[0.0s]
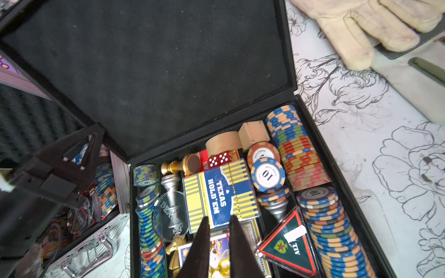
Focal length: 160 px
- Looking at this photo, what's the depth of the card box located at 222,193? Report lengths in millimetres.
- 196 mm
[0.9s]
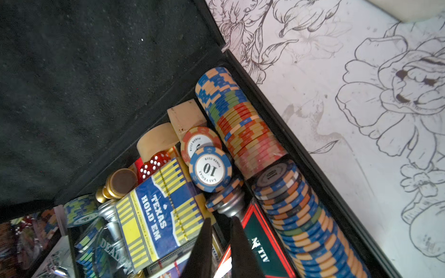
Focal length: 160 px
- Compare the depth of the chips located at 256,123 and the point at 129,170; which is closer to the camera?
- The chips located at 256,123
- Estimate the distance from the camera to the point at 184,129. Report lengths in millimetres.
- 151 mm
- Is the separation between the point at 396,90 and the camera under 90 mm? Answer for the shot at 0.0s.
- No
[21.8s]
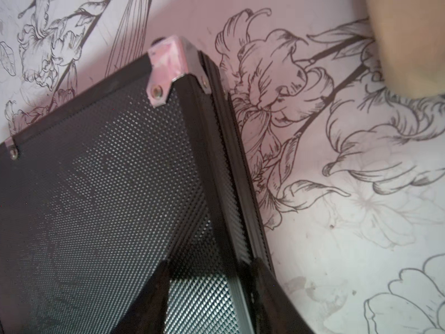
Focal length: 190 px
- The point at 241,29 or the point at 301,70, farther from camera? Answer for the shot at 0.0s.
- The point at 301,70
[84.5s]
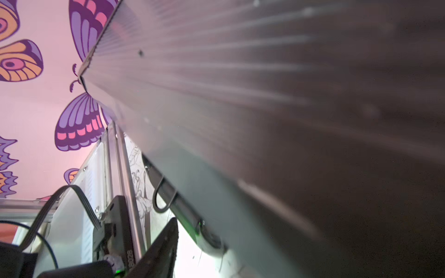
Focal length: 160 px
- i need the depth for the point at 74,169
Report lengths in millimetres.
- 400 mm
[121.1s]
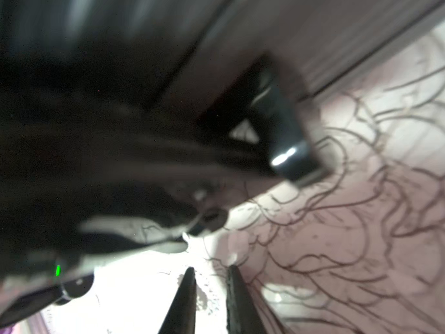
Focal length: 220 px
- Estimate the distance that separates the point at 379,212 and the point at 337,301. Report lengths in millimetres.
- 31 mm
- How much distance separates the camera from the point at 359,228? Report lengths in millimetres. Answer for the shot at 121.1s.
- 72 mm
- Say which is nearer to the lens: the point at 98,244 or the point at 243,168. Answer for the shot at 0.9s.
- The point at 243,168
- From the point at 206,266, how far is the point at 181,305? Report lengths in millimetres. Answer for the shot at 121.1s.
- 38 mm
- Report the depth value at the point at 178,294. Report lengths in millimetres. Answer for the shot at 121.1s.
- 79 mm
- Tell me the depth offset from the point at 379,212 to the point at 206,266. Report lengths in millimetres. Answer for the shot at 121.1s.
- 42 mm
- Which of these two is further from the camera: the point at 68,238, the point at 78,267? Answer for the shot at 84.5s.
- The point at 68,238
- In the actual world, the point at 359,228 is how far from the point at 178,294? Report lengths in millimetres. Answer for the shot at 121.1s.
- 64 mm
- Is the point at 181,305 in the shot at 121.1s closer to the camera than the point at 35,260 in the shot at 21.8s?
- Yes
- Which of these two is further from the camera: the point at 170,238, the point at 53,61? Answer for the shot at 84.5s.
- The point at 53,61
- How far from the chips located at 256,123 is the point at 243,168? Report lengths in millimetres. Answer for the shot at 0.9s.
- 35 mm
